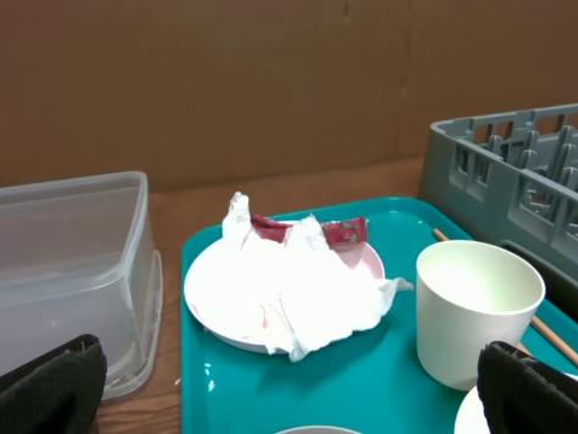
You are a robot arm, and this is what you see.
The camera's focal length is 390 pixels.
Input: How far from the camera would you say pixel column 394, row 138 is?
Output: 64.9cm
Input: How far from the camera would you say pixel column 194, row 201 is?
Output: 57.8cm
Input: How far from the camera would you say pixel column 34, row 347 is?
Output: 25.4cm
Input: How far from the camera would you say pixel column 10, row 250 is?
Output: 40.2cm
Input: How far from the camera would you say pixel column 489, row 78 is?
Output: 63.4cm
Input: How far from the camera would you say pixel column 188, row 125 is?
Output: 57.8cm
